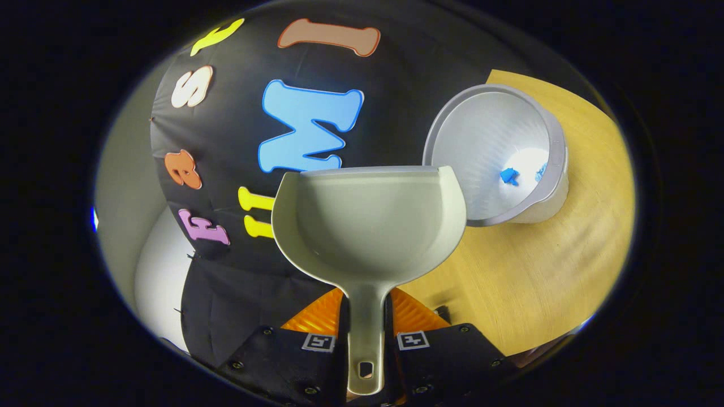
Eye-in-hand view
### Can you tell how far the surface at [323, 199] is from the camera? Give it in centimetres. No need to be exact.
Close to 18 centimetres.

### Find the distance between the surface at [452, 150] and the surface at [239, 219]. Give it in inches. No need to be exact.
The distance is about 30 inches.

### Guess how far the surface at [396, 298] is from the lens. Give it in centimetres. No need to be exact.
I'd say 11 centimetres.

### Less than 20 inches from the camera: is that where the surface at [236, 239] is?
No.

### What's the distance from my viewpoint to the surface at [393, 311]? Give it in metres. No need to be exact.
Approximately 0.10 metres.

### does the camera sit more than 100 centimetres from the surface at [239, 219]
No.

